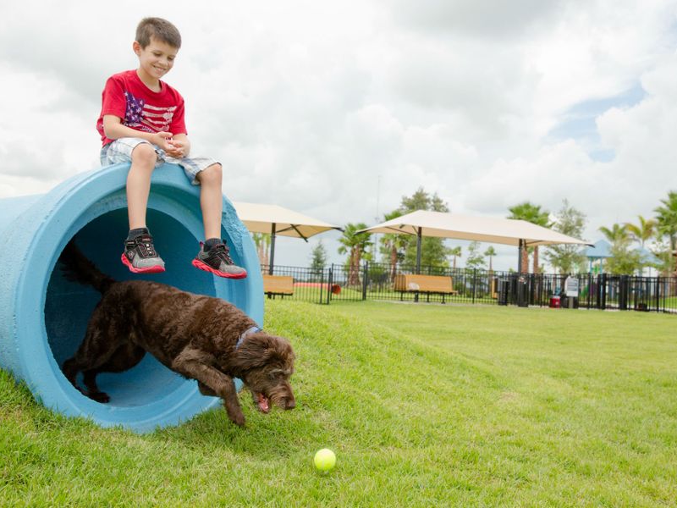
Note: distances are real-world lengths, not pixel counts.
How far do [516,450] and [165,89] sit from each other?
3.94 meters

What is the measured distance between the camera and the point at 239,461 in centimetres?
358

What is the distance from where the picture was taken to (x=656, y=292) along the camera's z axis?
916 inches

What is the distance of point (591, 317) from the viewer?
61.6 ft

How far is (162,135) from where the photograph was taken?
408 cm

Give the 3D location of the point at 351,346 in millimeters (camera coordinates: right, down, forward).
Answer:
(150, 1048, 6307)

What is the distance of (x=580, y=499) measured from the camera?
11.3ft

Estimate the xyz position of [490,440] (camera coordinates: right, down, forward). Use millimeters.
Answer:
(1234, 1516, 4493)

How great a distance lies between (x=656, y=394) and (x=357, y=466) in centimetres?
484

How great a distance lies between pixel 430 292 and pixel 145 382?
1834 centimetres

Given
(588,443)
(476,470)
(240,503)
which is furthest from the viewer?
(588,443)

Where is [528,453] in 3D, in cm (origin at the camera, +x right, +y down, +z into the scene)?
(146, 154, 425)

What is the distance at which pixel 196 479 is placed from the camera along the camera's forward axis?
3.21 meters

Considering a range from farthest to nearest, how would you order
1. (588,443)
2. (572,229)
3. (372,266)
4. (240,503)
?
(572,229)
(372,266)
(588,443)
(240,503)

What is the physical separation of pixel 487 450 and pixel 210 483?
6.88 ft

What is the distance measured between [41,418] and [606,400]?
567 cm

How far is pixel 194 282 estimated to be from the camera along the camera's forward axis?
5050 millimetres

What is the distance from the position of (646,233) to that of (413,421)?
6234cm

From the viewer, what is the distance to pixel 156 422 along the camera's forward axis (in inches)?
159

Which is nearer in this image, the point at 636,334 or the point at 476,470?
the point at 476,470

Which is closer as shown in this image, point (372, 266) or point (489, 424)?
point (489, 424)

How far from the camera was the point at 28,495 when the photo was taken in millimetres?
2737

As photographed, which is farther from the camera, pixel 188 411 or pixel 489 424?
pixel 489 424
